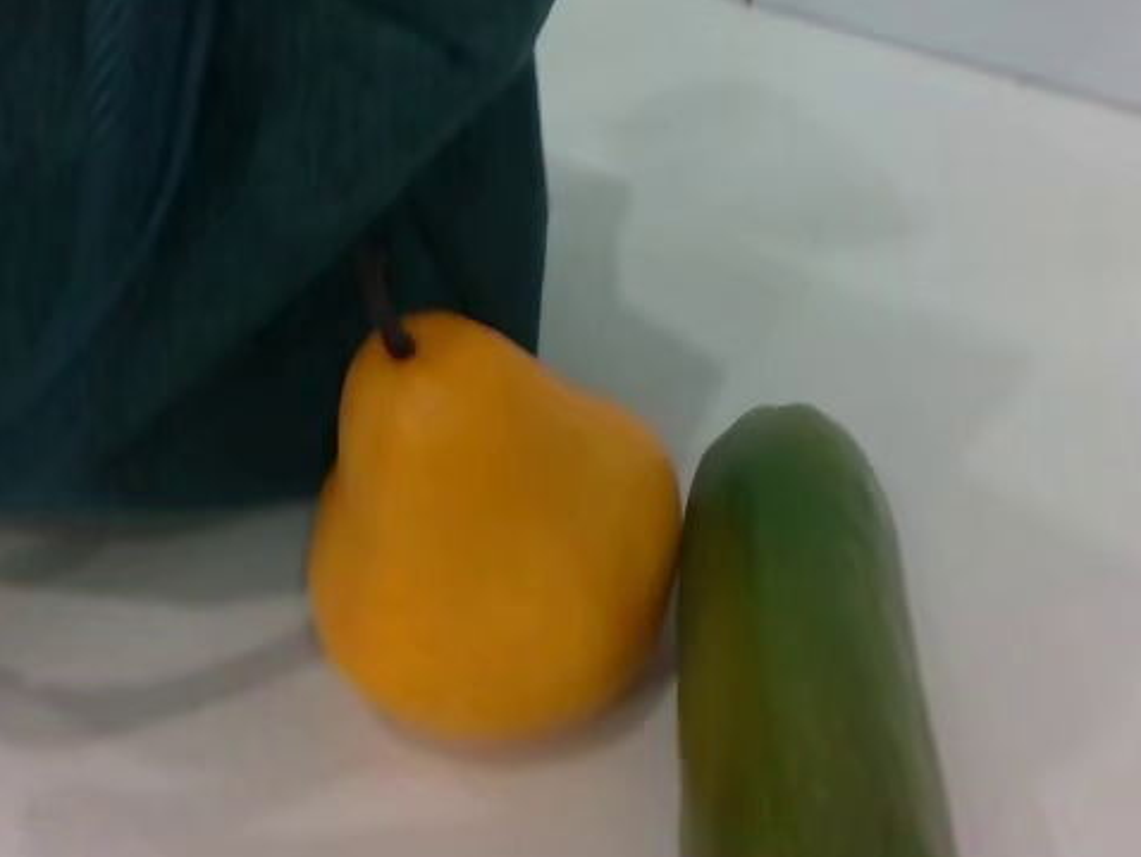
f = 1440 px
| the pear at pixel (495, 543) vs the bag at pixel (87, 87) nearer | The bag |
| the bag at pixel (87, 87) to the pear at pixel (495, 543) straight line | 10.2 centimeters |
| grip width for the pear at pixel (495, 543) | 6.5 centimeters |
